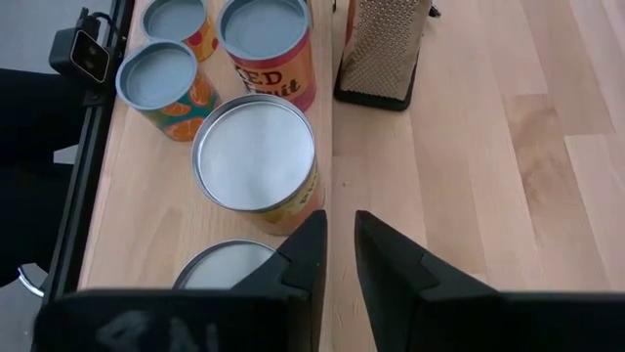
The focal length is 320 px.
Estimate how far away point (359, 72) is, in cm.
29.2
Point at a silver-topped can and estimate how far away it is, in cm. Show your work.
Pixel: (256, 155)
Edges: (239, 210), (277, 97)
Size in pixels = √((277 - 239)² + (210 - 97)²) = 119 px
Actual size ≈ 6.7 cm
Distance = focal length × actual size / size in pixels = 320 × 6.7 / 119 = 18.0 cm
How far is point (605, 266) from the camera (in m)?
0.26
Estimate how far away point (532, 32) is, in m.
0.34
